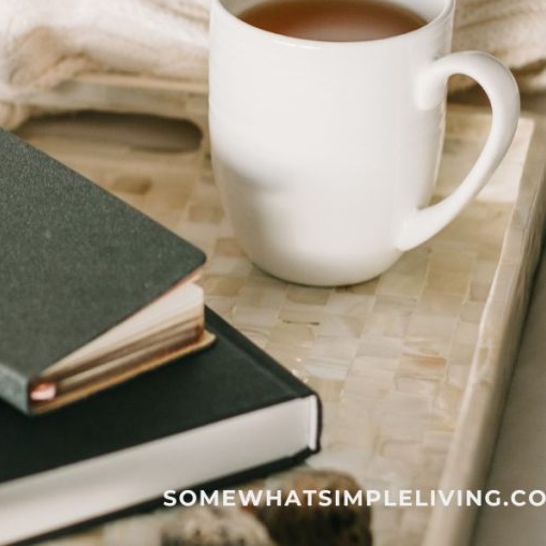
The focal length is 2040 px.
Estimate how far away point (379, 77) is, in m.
0.720
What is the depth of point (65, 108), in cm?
89.7
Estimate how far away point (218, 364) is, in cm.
69.5
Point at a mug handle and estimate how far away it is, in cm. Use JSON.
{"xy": [492, 147], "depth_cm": 73.3}
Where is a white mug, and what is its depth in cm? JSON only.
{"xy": [340, 116], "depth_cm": 72.9}
